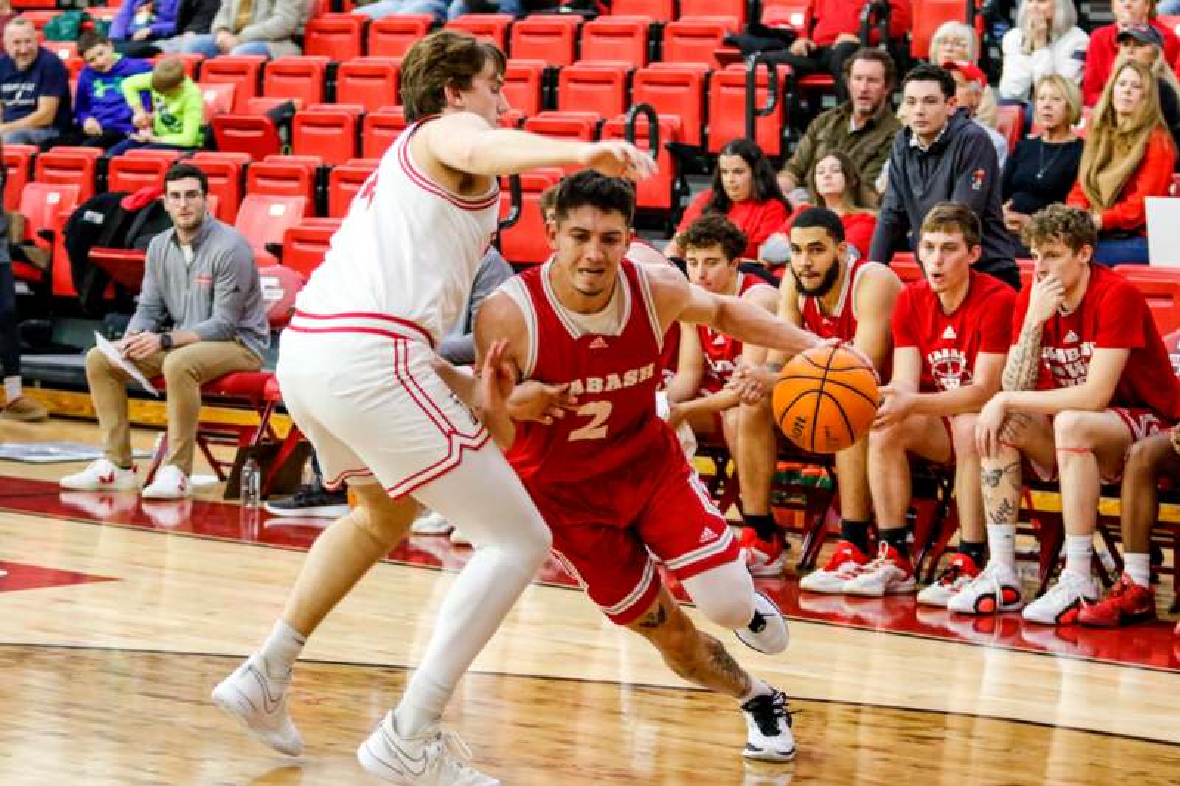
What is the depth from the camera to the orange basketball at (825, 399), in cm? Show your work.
Edges: (770, 399), (880, 399)
True span across the view ≈ 26.9 cm
Span in the image = 880 - 770 = 110 px
Focal length ≈ 3520 px
Distance = focal length * true span / span in the image = 3520 * 26.9 / 110 = 860.8 cm
